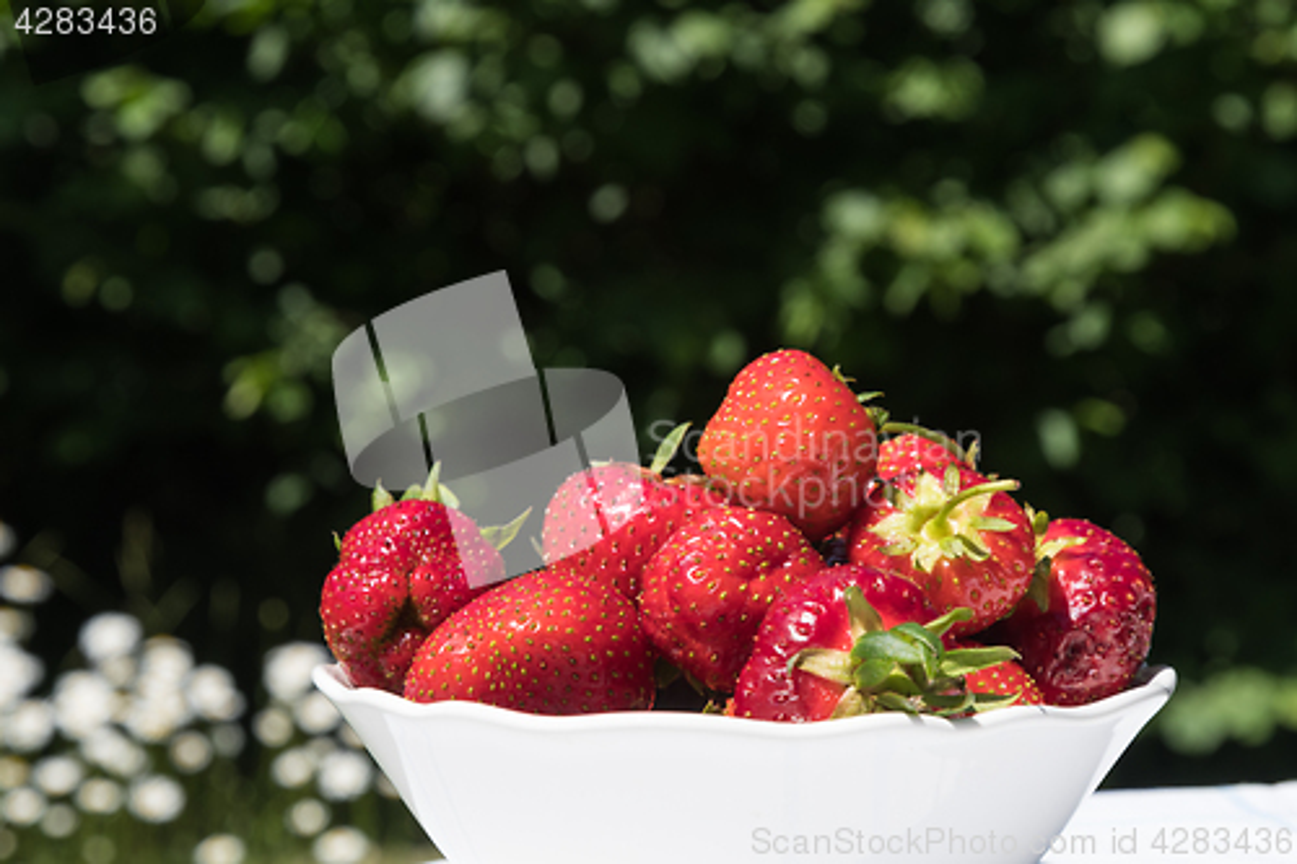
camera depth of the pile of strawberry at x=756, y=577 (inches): 15.0
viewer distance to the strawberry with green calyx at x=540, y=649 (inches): 14.5
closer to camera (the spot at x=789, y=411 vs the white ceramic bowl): white ceramic bowl
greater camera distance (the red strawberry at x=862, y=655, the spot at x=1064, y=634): spot at x=1064, y=634
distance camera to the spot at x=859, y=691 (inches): 13.2
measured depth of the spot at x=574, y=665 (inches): 14.5
